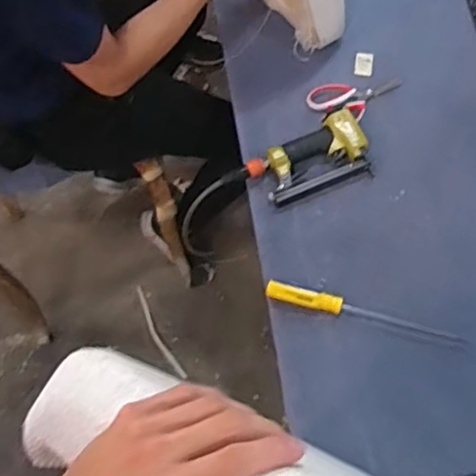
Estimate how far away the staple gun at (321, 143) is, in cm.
103.9
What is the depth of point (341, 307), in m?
0.878
